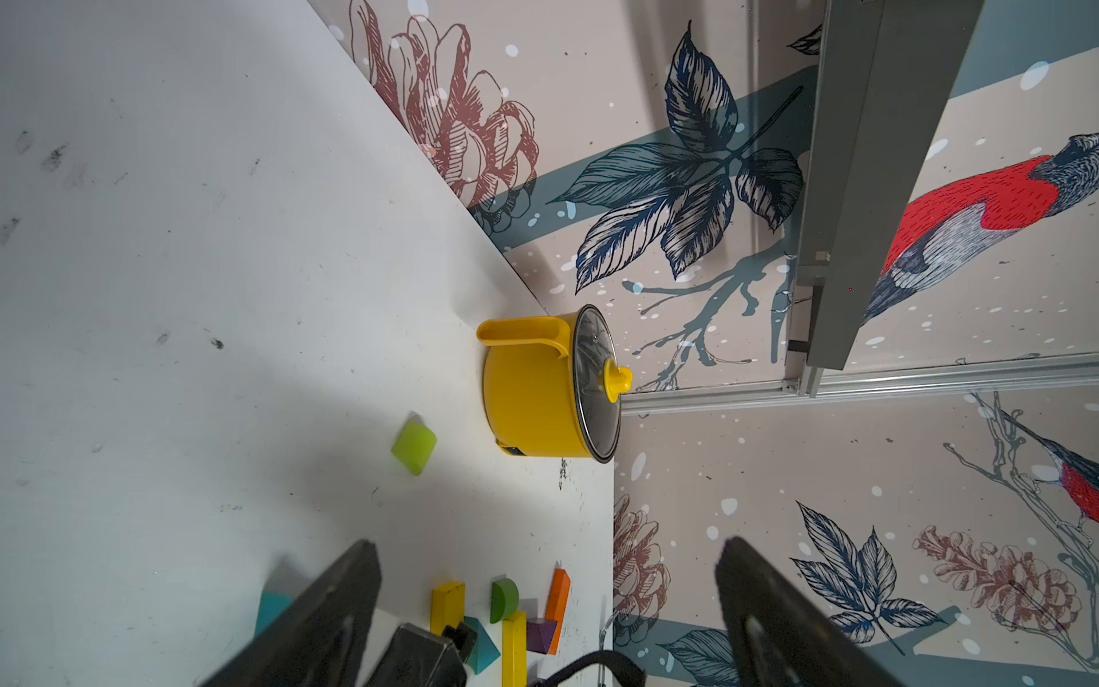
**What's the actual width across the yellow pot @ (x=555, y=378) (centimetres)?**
I'd put it at 17.1 cm.

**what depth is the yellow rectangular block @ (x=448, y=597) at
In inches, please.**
It's about 13.3 in away.

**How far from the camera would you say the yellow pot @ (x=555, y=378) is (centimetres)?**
39.8 cm or so.

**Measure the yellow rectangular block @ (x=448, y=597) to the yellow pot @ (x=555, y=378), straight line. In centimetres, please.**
About 20.7 cm.

